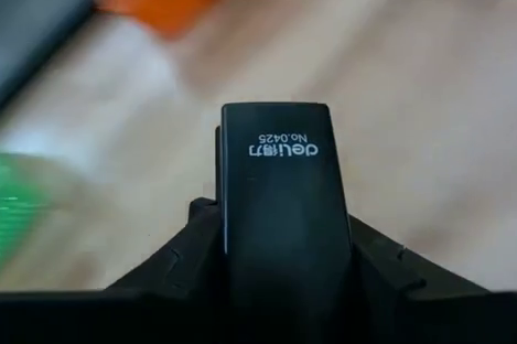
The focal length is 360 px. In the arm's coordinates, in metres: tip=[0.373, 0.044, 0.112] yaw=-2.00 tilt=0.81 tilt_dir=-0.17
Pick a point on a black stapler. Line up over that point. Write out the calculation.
Black stapler: at (283, 207)
Where the gripper would land: (274, 217)
Gap right in the image ≈ 0.007 m
Gap up in the image ≈ -0.007 m, ignoring height (the point only appears above the landing spot because of the viewpoint)
Image right, in the arm's axes = (cos(yaw), sin(yaw)) = (cos(-2.00), sin(-2.00)) = (-0.416, -0.909)
Image up, in the arm's axes = (-sin(yaw), cos(yaw)) = (0.909, -0.416)
Move = gap right · image right + gap up · image up = 0.007 · (-0.416, -0.909) + (-0.007) · (0.909, -0.416) = (-0.009, -0.003) m
Target = tip + move = (0.373, 0.044) + (-0.009, -0.003) = (0.364, 0.041) m
Length of the move = √((-0.009)² + (-0.003)²) = 0.009 m
Lined up already (within 0.02 m)? 0.009 < 0.02, so yes
